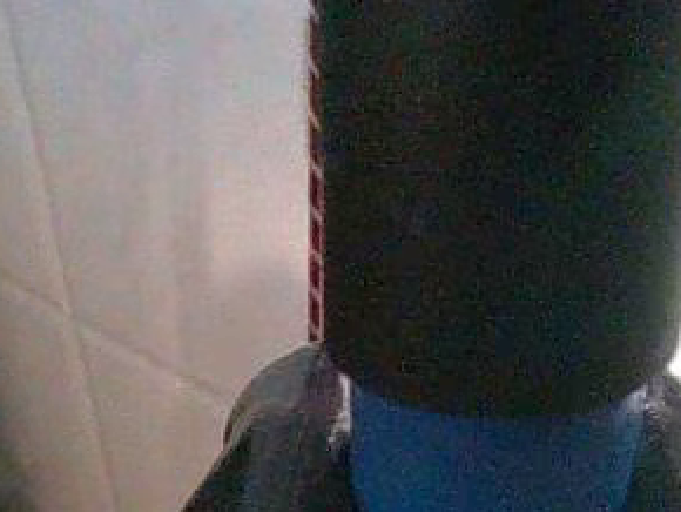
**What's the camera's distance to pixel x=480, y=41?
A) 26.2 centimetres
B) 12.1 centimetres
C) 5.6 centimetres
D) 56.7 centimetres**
C

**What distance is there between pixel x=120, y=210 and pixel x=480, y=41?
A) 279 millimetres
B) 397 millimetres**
B

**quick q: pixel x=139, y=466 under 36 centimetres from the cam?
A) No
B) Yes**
A

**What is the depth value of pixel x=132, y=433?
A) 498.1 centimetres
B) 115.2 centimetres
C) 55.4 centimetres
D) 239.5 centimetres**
C

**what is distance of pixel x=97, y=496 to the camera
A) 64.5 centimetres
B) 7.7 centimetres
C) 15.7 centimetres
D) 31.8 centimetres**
A

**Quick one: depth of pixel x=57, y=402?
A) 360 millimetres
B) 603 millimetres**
B

